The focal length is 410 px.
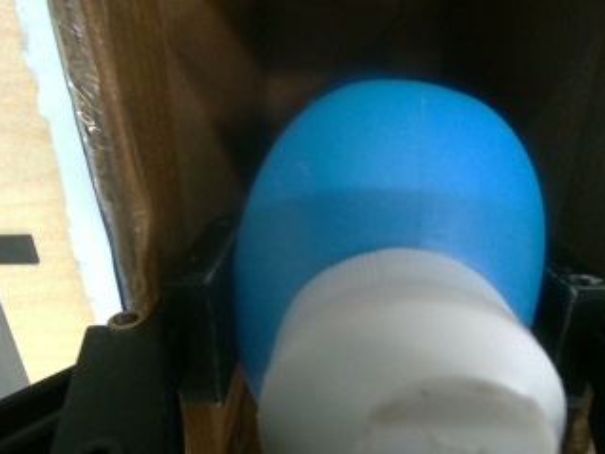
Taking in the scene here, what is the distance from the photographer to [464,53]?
7.19 inches

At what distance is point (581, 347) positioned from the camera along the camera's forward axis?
73mm

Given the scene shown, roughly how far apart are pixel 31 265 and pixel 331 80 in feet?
0.739

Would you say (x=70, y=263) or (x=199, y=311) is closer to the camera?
(x=199, y=311)

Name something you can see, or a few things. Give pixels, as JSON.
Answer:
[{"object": "white screw cap", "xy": [411, 339]}]

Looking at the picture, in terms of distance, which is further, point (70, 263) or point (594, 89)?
point (70, 263)

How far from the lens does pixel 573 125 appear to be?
9.0 centimetres

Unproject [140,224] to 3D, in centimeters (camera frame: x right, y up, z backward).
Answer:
(-2.8, 0.0, -7.1)

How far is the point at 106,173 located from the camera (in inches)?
2.55

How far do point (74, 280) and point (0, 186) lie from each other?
0.071 metres

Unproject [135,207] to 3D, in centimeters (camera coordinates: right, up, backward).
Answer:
(-2.8, 0.3, -7.0)

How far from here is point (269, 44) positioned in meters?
0.209

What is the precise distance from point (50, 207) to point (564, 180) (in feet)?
0.891

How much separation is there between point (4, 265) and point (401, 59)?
0.278 m

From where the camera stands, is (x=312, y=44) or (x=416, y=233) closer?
(x=416, y=233)

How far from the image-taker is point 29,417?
67mm

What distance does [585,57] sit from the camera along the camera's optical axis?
8.7 cm

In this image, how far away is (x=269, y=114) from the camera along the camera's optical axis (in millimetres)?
220
